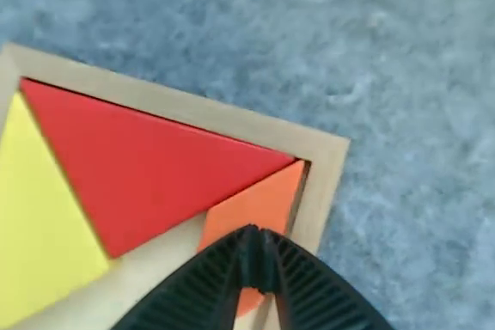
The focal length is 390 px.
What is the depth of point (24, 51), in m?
0.13
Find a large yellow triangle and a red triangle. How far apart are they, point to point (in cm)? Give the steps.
Large yellow triangle: at (52, 254), depth ≈ 12.6 cm
Red triangle: at (143, 172), depth ≈ 12.3 cm
Offset across the image ≈ 4.1 cm
Depth offset = 12.6 − 12.3 = 0.3 cm
Total distance = √(offset across the image² + depth offset²) = √(4.1² + 0.3²) = 4.1 cm
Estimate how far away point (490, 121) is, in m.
0.12
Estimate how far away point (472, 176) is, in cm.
12.3
